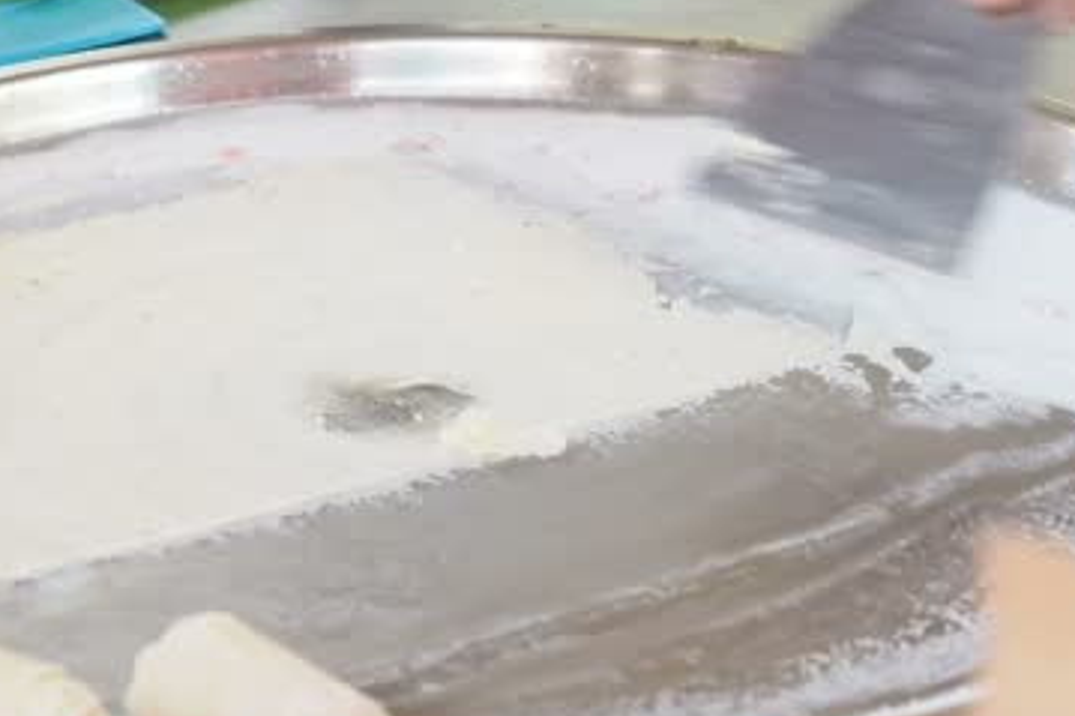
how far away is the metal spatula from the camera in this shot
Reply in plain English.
Around 107.7 centimetres.
